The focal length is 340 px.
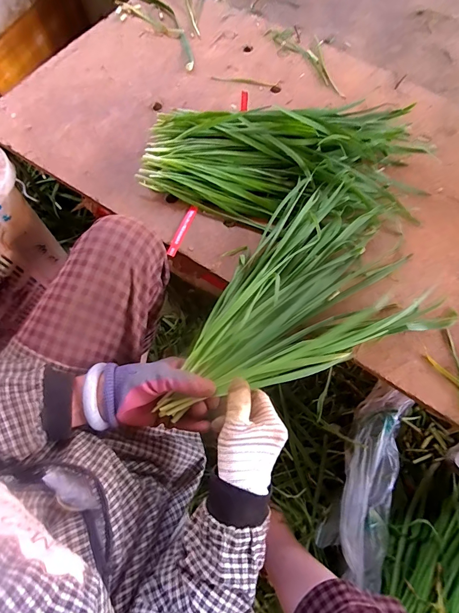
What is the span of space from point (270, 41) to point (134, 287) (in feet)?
1.839

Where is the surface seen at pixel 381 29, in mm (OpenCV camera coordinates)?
(520, -944, 1161)

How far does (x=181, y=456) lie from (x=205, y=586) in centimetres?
15.7

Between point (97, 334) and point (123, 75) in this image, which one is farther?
point (123, 75)

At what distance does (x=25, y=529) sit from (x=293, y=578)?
0.393m

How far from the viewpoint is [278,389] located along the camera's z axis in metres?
0.656

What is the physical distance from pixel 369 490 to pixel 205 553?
29.6 cm

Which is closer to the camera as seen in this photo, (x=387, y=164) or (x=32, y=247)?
(x=387, y=164)

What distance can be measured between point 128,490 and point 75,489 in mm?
57

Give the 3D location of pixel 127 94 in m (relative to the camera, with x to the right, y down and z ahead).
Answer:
(-0.177, -0.366, 0.588)

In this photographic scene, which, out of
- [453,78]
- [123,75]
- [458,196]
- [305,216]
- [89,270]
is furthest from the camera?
[453,78]

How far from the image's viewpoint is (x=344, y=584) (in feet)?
1.409

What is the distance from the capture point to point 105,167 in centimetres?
53.1

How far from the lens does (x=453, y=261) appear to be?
49.0cm

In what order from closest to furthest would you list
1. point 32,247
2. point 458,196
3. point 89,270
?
point 89,270
point 458,196
point 32,247

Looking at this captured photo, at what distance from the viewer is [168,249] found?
48.0 centimetres

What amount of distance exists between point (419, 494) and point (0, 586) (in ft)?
1.816

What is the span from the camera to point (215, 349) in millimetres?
415

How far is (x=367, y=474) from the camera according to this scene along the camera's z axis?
0.501m

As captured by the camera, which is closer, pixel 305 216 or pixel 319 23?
pixel 305 216

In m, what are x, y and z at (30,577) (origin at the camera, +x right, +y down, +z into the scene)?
(-0.122, 0.165, 0.208)

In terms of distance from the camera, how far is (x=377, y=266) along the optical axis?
481 mm

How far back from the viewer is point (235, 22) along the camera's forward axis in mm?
662
